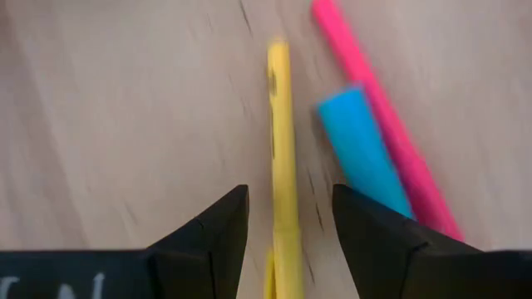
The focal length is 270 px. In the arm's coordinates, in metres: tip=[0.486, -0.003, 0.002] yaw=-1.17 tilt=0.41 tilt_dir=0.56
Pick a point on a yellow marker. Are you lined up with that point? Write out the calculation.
Yellow marker: at (279, 174)
Going straight down, the gripper lands at: (293, 198)
Gap right in the picture ≈ -0.005 m
Gap up in the picture ≈ 0.010 m
Picture right, in the arm's axes = (cos(yaw), sin(yaw)) = (cos(-1.17), sin(-1.17)) = (0.390, -0.921)
Picture up, in the arm's axes = (-sin(yaw), cos(yaw)) = (0.921, 0.390)
Move = gap right * picture right + gap up * picture up = -0.005 * (0.390, -0.921) + 0.010 * (0.921, 0.390) = (0.007, 0.009) m
Target = tip + move = (0.486, -0.003) + (0.007, 0.009) = (0.493, 0.006) m
Distance to move = sqrt(0.007^2 + 0.009^2) = 0.011 m
Lined up (within 0.02 m)? 0.011 < 0.02, so yes
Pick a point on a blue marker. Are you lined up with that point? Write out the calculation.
Blue marker: at (361, 142)
Going straight down, the gripper lands at: (293, 198)
Gap right in the picture ≈ 0.024 m
Gap up in the picture ≈ 0.021 m
Picture right, in the arm's axes = (cos(yaw), sin(yaw)) = (cos(-1.17), sin(-1.17)) = (0.390, -0.921)
Picture up, in the arm's axes = (-sin(yaw), cos(yaw)) = (0.921, 0.390)
Move = gap right * picture right + gap up * picture up = 0.024 * (0.390, -0.921) + 0.021 * (0.921, 0.390) = (0.029, -0.014) m
Target = tip + move = (0.486, -0.003) + (0.029, -0.014) = (0.515, -0.017) m
Distance to move = sqrt(0.029^2 + (-0.014)^2) = 0.032 m
Lined up (within 0.02 m)? 0.032 >= 0.02, so no
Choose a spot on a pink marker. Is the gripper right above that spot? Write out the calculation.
Pink marker: at (391, 136)
Going straight down, the gripper lands at: (293, 198)
Gap right in the picture ≈ 0.039 m
Gap up in the picture ≈ 0.025 m
Picture right, in the arm's axes = (cos(yaw), sin(yaw)) = (cos(-1.17), sin(-1.17)) = (0.390, -0.921)
Picture up, in the arm's axes = (-sin(yaw), cos(yaw)) = (0.921, 0.390)
Move = gap right * picture right + gap up * picture up = 0.039 * (0.390, -0.921) + 0.025 * (0.921, 0.390) = (0.038, -0.026) m
Target = tip + move = (0.486, -0.003) + (0.038, -0.026) = (0.524, -0.029) m
Distance to move = sqrt(0.038^2 + (-0.026)^2) = 0.046 m
Lined up (within 0.02 m)? 0.046 >= 0.02, so no
